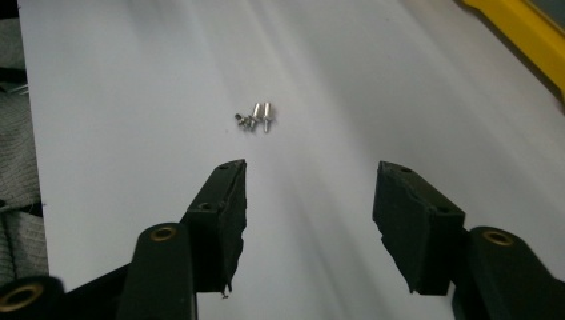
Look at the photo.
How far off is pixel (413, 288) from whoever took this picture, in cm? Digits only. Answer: 7.6
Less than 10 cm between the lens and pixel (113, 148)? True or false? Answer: False
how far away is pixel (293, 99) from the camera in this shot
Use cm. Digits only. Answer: 20.4
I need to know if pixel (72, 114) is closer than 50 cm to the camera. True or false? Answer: True
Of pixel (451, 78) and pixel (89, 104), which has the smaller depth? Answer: pixel (451, 78)
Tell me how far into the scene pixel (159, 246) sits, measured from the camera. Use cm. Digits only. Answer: 6.2
